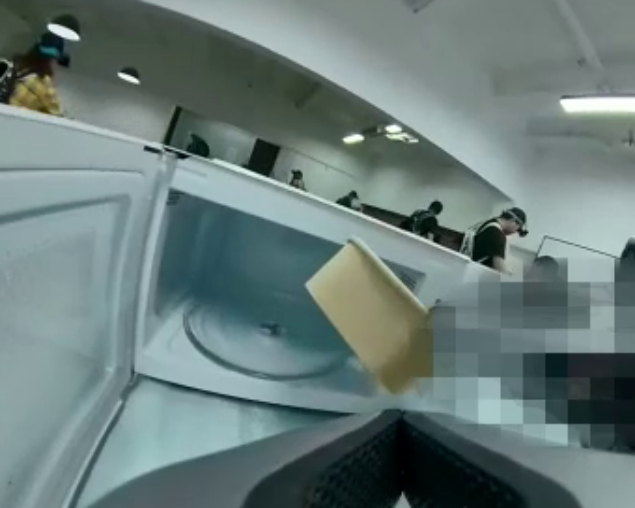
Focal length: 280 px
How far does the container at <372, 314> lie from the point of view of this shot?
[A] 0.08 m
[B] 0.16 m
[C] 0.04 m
B
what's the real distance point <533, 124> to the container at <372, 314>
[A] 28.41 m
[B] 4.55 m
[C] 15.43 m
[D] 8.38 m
B
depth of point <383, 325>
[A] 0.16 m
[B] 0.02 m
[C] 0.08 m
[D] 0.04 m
A
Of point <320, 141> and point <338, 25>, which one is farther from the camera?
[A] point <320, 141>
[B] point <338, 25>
A
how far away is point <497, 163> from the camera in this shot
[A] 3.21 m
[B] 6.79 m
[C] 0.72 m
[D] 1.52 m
A
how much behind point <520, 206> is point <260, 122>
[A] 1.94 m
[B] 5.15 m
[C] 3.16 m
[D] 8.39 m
A
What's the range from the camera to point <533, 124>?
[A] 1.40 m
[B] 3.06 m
B
